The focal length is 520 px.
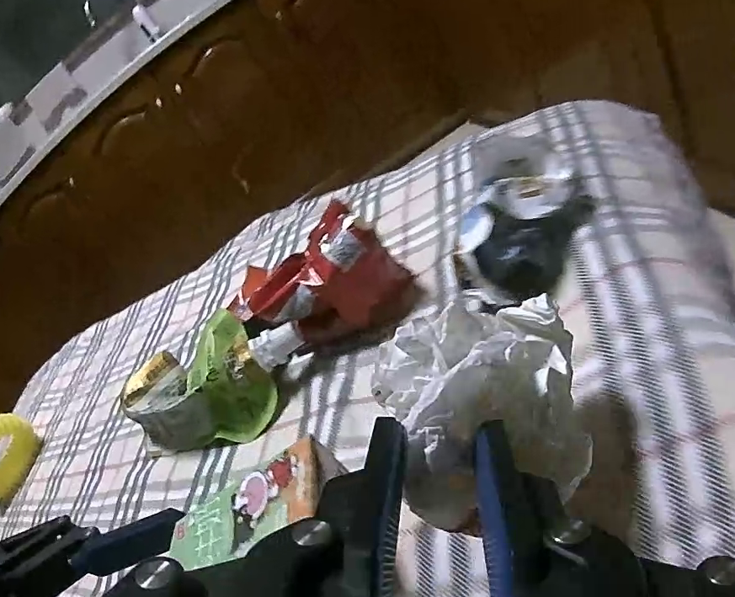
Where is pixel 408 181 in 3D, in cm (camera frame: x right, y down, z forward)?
(2.9, -8.5, 37.2)

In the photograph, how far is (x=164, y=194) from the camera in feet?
4.761

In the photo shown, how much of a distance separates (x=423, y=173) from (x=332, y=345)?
14.9 centimetres

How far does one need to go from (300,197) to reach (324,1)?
59.3cm

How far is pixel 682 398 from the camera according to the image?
14.0 centimetres

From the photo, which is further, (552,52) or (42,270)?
(42,270)

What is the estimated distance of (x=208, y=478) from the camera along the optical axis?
0.282m

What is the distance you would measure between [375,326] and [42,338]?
1.679 meters

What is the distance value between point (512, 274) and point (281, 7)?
1.378 m

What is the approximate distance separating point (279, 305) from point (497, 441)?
20.1 cm

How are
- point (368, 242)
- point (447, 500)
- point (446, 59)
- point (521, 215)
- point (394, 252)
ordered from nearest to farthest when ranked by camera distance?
point (447, 500), point (521, 215), point (368, 242), point (394, 252), point (446, 59)

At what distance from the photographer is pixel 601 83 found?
33.12 inches

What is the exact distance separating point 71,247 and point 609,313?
1.631m

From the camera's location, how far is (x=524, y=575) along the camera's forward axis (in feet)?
0.213

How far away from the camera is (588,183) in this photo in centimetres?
24.2

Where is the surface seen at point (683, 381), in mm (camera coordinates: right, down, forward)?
(100, 27, 143)

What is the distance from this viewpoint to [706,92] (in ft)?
2.008

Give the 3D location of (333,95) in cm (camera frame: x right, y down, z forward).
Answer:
(-10.9, -58.8, 143.5)

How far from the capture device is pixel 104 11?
158.2 cm

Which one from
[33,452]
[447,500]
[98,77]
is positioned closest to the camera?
[447,500]

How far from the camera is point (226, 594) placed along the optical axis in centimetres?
6.7

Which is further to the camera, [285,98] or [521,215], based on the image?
[285,98]

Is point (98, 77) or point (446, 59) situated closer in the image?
point (446, 59)
